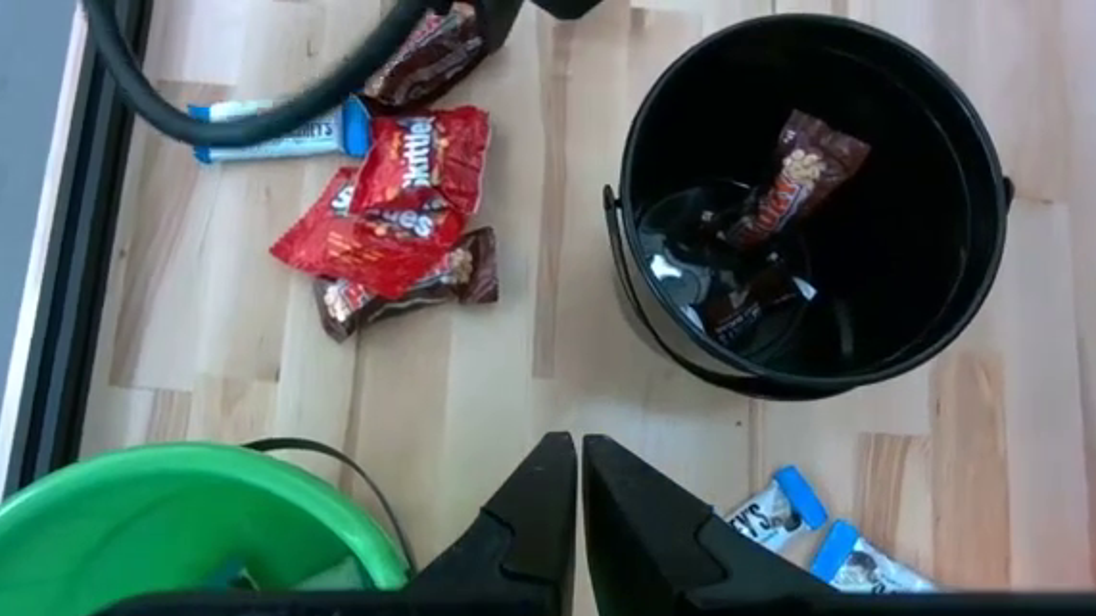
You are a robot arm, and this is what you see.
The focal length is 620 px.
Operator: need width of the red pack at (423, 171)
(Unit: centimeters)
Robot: 6.3 centimeters
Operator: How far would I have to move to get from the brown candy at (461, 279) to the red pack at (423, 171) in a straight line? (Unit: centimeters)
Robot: 5.8 centimeters
